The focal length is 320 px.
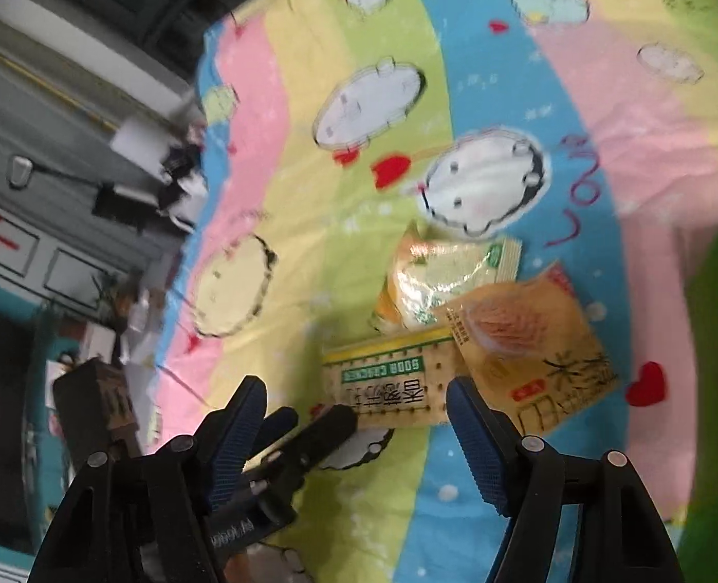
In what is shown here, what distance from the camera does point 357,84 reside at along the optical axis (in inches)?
14.65

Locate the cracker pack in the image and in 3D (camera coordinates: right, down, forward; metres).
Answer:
[389,383], at (0.018, 0.054, 0.181)

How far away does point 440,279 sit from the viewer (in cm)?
18.1

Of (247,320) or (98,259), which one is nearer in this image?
(247,320)

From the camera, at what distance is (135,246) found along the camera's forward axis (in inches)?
67.39

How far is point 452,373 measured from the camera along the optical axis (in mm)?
160

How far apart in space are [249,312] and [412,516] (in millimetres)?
249

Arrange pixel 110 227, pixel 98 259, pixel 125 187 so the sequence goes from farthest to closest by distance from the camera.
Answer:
pixel 98 259, pixel 110 227, pixel 125 187

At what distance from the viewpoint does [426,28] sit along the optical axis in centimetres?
30.8

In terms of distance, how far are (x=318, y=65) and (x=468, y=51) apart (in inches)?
8.75

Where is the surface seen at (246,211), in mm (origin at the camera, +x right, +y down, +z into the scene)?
(-151, -108, 400)

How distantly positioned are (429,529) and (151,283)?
7.131 feet

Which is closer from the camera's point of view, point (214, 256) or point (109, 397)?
point (109, 397)

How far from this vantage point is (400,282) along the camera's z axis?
19.8cm

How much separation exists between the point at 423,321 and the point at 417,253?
42 millimetres

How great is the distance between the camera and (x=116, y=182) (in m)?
0.97

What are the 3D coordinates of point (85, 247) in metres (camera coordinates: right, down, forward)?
(-1.944, -0.324, 1.613)

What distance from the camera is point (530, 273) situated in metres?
0.18
